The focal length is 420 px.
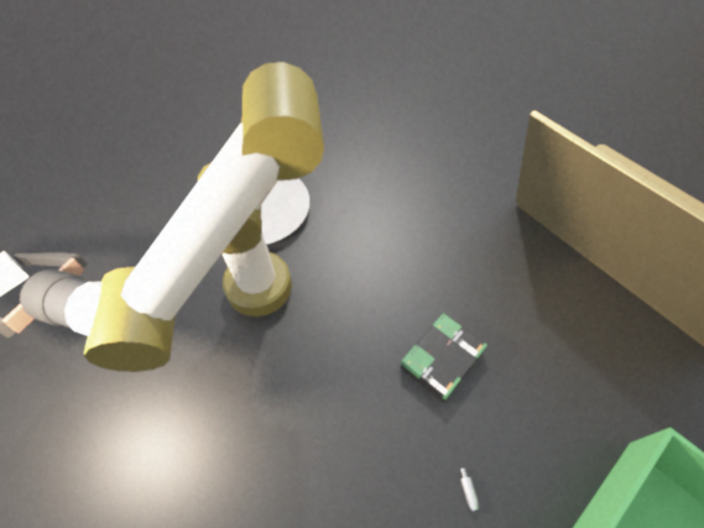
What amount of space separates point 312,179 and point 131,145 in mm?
387

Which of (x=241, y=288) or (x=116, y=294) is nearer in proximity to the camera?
(x=116, y=294)

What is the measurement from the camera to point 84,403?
0.550 metres

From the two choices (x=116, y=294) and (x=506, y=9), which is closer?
(x=116, y=294)

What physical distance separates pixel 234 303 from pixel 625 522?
0.542 m

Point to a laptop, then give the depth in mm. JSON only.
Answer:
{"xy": [637, 231], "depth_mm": 531}

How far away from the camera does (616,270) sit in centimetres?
62.9

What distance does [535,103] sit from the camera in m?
0.900

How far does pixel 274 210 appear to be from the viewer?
733 millimetres

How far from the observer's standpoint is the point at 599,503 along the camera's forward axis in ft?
1.500

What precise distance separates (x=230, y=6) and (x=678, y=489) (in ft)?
4.549

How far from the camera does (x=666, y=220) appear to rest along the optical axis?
479 millimetres

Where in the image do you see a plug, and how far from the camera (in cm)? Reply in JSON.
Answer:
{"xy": [469, 491], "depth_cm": 47.9}

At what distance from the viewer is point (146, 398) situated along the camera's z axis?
0.553 metres

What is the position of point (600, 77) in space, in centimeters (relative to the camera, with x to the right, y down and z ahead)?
(55.4, -41.7, 95.0)

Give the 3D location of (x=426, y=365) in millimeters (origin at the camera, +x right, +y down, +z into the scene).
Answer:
(96, 132, 547)

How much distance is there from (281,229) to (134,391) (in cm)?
32.2

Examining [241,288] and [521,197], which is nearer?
[241,288]

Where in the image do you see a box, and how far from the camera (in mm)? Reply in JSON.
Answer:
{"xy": [443, 357], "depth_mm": 552}

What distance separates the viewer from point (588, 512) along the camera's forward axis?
0.465 m
